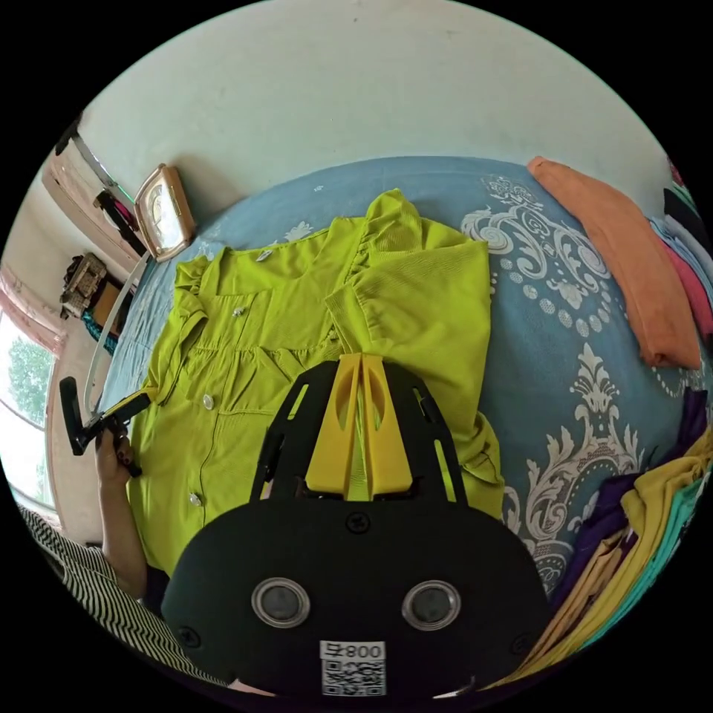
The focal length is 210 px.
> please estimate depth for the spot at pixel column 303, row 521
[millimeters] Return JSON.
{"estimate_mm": 44}
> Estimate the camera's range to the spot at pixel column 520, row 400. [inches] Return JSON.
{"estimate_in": 6.6}
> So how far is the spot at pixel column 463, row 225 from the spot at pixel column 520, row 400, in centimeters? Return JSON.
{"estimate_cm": 27.1}
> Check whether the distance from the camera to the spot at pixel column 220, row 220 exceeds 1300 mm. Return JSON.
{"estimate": false}
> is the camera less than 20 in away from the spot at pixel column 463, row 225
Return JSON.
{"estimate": true}
